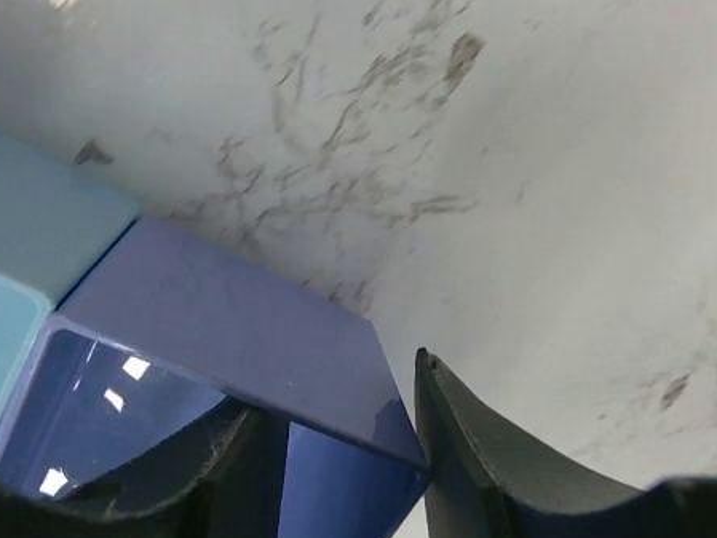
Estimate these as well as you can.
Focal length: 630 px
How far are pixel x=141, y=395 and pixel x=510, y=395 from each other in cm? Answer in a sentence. That's roughly 11.5 centimetres.
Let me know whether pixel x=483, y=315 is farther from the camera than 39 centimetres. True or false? False.
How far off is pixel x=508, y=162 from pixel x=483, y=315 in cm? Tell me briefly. Best guess: 4.6 centimetres.
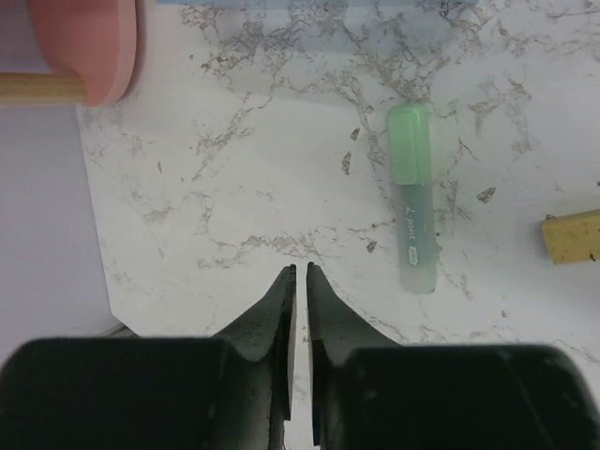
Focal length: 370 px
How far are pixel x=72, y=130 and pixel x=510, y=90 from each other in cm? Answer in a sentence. That's roughly 49.6 centimetres.
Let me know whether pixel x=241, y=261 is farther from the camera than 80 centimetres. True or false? False.
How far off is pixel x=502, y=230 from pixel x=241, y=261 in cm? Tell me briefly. Best guess: 23.1 centimetres.
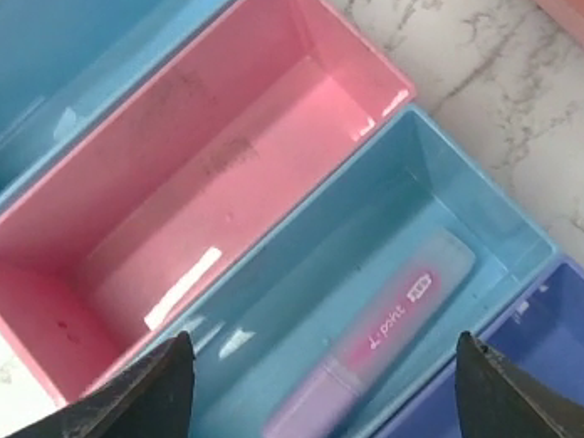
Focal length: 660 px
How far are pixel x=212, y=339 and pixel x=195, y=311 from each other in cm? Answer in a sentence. That's roughly 5.4 centimetres.
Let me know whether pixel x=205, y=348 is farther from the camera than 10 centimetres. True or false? True.
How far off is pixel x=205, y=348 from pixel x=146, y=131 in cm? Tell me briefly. Best guess: 9.4 centimetres.
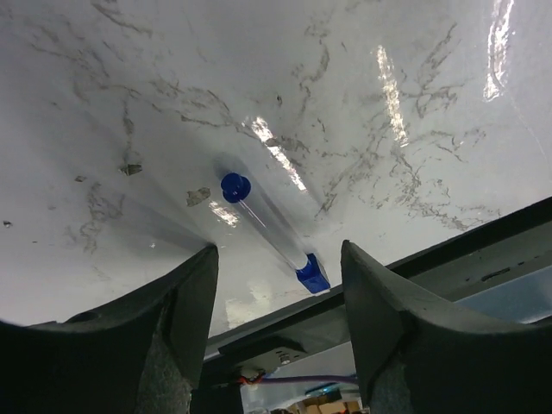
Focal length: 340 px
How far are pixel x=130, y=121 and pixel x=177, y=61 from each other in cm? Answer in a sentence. That's roughly 2.1 centimetres.
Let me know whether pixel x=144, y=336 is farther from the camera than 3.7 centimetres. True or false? True.
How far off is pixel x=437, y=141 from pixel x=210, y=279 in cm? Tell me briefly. Best guess: 10.2 centimetres.
